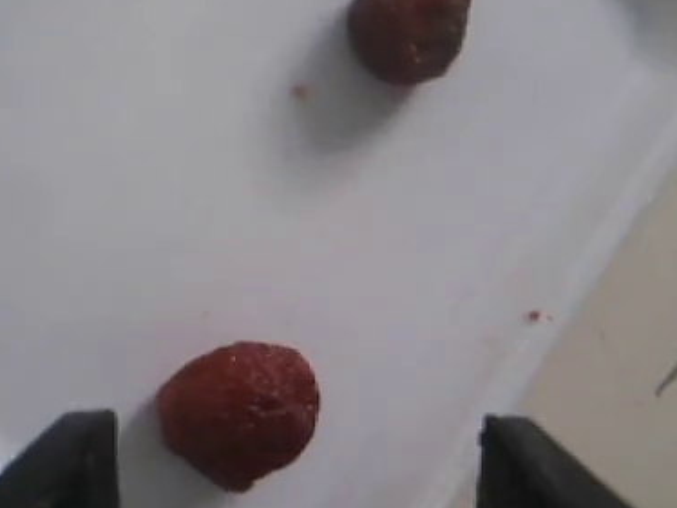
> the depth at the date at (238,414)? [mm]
The depth is 153 mm.
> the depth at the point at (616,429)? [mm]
The depth is 213 mm.
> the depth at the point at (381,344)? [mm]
The depth is 187 mm.
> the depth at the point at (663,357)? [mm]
The depth is 217 mm.
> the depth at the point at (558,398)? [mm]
The depth is 206 mm.
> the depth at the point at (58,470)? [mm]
The depth is 96 mm.
